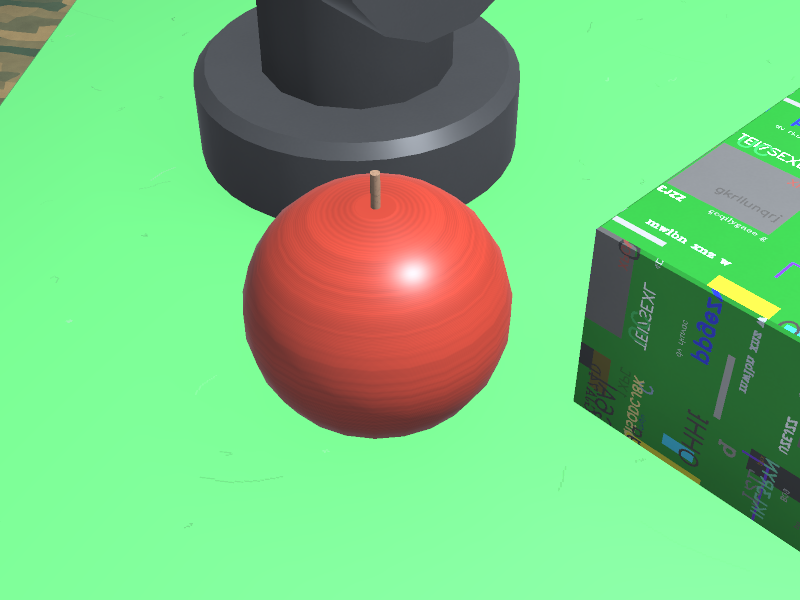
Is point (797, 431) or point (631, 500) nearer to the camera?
point (797, 431)

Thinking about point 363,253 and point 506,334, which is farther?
point 506,334

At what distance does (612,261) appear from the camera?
0.980 feet

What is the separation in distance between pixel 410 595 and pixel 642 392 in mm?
80

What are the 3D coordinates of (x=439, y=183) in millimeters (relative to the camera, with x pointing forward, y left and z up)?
(387, -13, 37)

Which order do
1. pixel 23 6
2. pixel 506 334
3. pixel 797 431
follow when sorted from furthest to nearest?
pixel 23 6 > pixel 506 334 > pixel 797 431

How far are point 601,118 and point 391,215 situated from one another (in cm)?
17.5

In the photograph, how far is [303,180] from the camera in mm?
380

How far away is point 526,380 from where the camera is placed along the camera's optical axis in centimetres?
34.5

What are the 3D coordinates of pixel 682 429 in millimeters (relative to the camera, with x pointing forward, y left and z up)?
(310, -72, -33)

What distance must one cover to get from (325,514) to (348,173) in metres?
0.115

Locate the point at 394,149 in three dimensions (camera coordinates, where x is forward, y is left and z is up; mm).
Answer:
(374, 2, 46)

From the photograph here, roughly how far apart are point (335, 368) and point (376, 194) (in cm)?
4.3

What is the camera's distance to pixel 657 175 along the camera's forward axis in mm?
419

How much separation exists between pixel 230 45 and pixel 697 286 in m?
0.205

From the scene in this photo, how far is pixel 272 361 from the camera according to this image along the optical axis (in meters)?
0.300

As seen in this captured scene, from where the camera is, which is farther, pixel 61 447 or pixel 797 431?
pixel 61 447

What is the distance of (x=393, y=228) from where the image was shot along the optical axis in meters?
0.293

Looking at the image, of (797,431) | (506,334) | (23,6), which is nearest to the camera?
(797,431)

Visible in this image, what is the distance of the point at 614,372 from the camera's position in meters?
0.319

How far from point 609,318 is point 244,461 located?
0.103 m

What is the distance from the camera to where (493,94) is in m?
0.394

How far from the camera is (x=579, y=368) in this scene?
0.329 m
